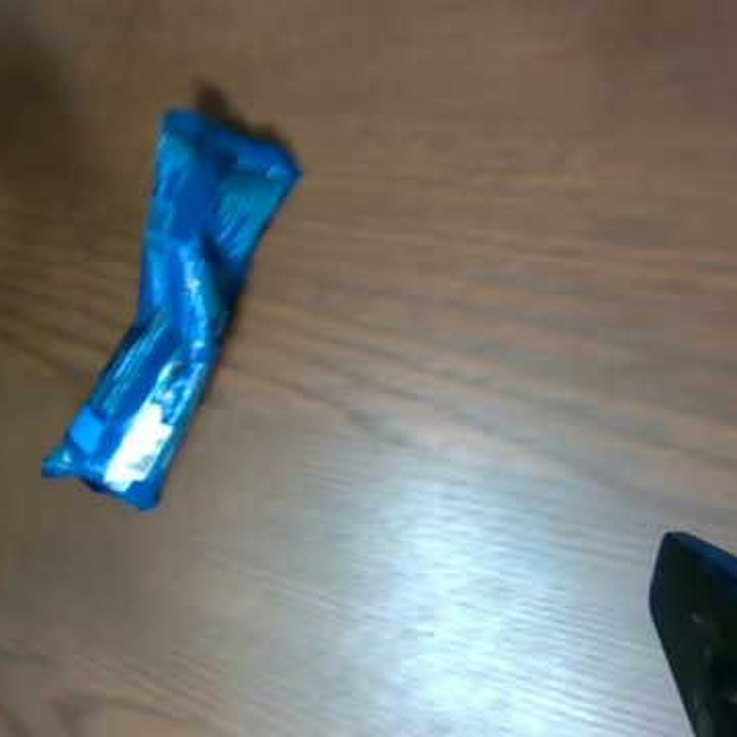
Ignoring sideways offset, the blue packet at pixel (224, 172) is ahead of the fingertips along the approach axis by 0.207 metres.
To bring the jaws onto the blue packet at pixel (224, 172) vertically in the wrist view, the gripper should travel 0.030 metres up.
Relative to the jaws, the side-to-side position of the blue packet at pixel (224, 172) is 0.031 metres to the left.
